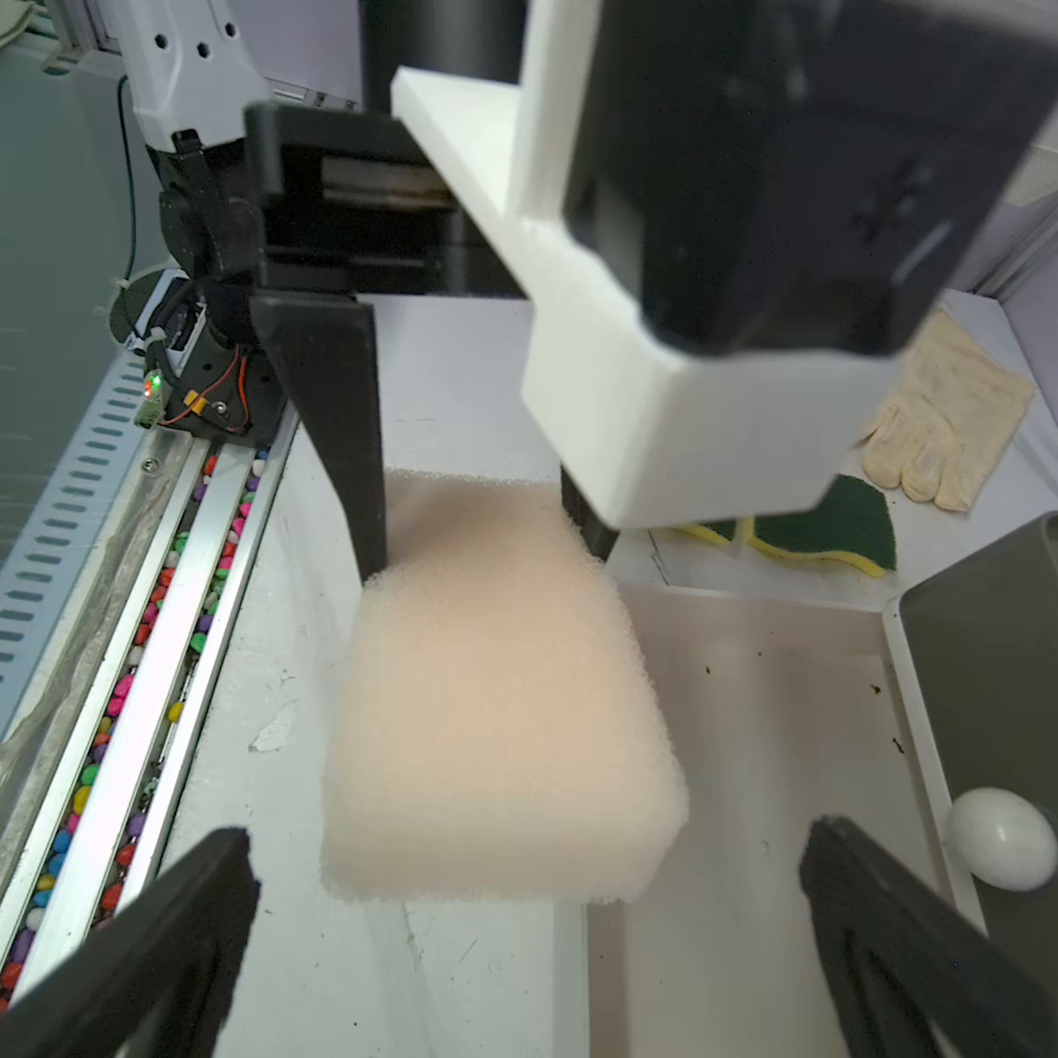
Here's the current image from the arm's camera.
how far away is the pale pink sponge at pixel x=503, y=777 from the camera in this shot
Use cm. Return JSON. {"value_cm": 10.8}
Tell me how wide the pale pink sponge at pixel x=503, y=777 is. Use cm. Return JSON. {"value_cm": 6.5}
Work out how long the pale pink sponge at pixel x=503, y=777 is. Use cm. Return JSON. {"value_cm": 9.8}
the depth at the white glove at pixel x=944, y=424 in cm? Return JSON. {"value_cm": 55.5}
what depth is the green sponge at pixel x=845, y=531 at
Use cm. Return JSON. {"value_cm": 45.2}
